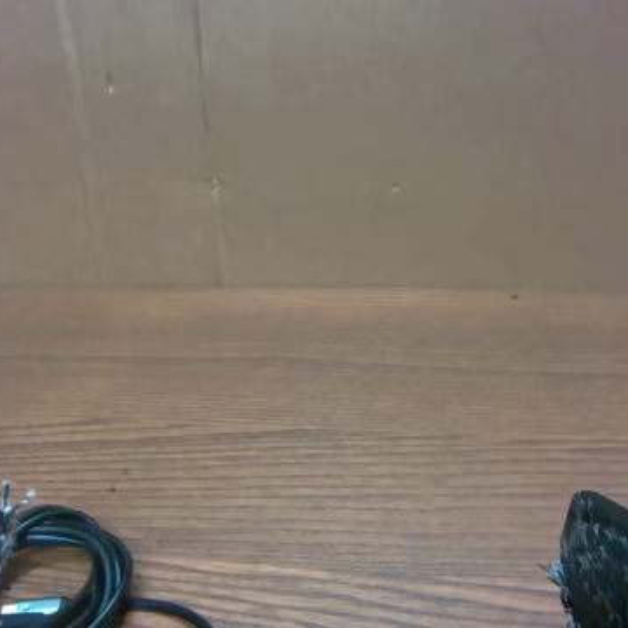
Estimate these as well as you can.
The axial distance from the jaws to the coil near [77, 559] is 0.16 m.
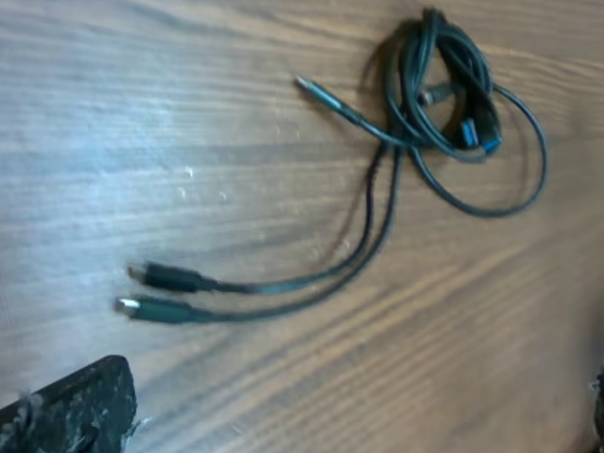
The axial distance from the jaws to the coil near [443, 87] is 0.27 m.
